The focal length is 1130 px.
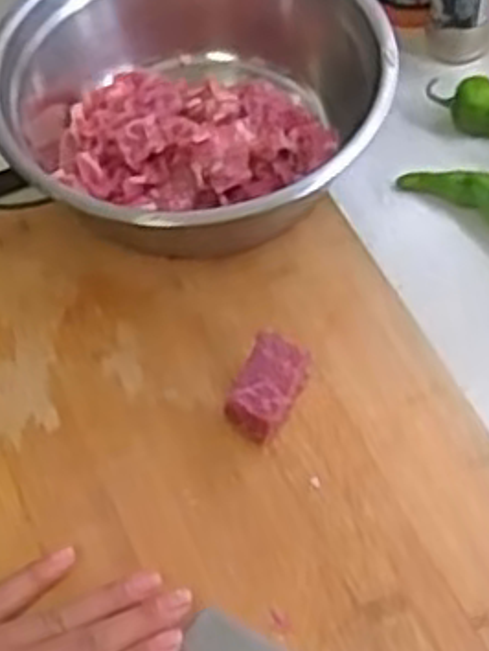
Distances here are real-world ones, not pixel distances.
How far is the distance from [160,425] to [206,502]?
0.159 feet

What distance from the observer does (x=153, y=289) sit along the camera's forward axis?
609mm

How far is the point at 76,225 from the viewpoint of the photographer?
2.076ft

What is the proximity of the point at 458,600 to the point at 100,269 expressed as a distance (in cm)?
26.1

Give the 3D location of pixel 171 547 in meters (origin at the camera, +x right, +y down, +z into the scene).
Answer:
(-0.034, 0.104, 0.525)

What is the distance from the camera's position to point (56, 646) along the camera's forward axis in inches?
18.76

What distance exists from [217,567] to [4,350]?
0.166 m

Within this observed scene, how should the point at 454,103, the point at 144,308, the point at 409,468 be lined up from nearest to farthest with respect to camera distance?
the point at 409,468 → the point at 144,308 → the point at 454,103

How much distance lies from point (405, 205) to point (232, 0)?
6.11 inches

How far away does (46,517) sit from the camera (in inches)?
21.11

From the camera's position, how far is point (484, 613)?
0.495 metres

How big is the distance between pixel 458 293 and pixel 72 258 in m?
0.213

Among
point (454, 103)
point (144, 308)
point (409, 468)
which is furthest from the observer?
point (454, 103)

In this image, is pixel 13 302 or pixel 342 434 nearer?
pixel 342 434

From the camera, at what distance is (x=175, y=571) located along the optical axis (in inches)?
20.40

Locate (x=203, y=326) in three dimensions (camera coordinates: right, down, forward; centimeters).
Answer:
(-2.2, 0.1, 59.3)

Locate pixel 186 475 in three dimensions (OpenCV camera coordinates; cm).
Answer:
(-2.8, 7.3, 54.5)

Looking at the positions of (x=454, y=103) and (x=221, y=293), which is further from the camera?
(x=454, y=103)

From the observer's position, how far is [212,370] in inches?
22.63

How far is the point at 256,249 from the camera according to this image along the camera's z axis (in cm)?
61.4

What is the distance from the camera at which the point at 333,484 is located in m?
0.536

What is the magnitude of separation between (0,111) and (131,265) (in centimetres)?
10.5

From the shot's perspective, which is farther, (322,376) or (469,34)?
(469,34)
